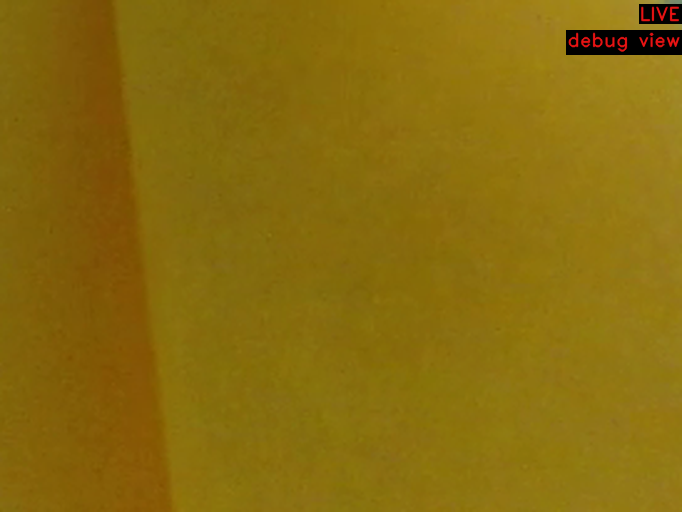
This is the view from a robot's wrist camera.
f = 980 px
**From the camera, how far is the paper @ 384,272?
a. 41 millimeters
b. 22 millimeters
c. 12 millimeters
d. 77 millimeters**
d.

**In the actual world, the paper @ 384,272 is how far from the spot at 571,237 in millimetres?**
28 millimeters

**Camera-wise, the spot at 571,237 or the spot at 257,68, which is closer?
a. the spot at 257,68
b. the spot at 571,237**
a.

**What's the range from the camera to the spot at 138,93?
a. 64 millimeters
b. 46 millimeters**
a.

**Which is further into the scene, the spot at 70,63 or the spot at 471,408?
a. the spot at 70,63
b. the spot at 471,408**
b.

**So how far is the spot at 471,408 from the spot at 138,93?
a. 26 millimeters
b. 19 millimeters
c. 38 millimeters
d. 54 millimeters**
c.

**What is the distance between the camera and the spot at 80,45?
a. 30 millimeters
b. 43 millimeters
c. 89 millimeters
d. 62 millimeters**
d.

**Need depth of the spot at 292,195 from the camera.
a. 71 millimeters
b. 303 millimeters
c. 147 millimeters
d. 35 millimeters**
a.

